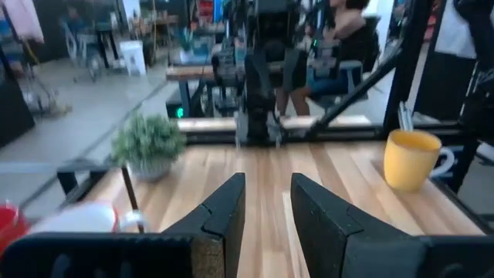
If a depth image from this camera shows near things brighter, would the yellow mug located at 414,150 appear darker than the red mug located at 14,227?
yes
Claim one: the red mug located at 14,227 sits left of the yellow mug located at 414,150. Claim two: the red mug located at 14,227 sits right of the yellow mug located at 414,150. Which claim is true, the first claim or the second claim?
the first claim
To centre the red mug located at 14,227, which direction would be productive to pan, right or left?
left
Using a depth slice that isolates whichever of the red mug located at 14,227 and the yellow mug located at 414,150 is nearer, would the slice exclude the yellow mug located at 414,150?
yes
